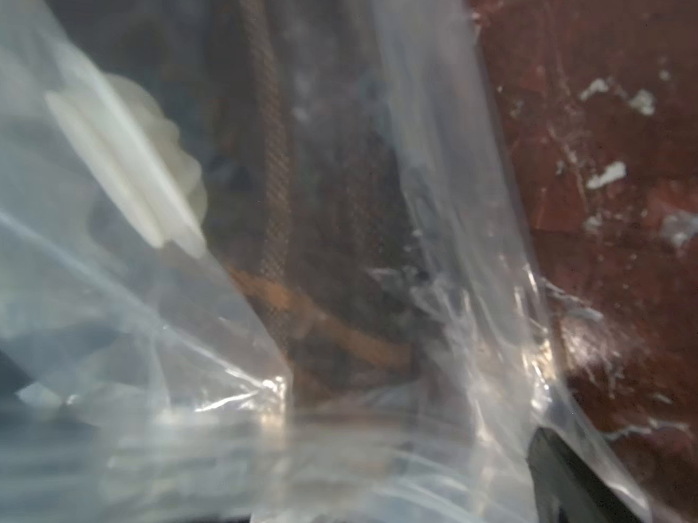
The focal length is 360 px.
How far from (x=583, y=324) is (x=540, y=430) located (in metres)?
0.028

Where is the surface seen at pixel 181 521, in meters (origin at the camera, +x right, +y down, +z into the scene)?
(-0.030, 0.044, 0.072)

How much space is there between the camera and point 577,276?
84 millimetres

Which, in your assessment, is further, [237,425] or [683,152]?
[237,425]

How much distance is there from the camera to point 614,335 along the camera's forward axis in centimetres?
8.2

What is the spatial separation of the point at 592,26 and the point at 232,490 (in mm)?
123

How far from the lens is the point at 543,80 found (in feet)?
0.257

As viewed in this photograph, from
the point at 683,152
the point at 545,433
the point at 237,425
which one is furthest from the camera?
the point at 237,425

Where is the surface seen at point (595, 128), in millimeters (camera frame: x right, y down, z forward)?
(56, -28, 74)

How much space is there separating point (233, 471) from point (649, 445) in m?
0.100

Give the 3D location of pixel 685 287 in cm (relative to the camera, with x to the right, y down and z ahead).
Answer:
(7.3, 0.5, 7.0)

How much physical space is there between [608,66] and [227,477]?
0.380 feet

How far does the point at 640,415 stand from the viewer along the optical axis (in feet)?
0.271

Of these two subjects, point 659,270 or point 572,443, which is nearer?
point 659,270

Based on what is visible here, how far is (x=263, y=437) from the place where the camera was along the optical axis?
0.423ft

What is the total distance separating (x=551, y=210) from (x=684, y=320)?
3.6cm

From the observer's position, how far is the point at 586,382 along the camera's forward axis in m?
0.090

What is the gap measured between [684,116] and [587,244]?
0.101 feet

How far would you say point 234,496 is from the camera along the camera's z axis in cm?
8.7

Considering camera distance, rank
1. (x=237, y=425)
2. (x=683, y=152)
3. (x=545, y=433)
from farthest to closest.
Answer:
1. (x=237, y=425)
2. (x=545, y=433)
3. (x=683, y=152)

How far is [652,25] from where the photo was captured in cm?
6.3

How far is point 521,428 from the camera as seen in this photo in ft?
0.320
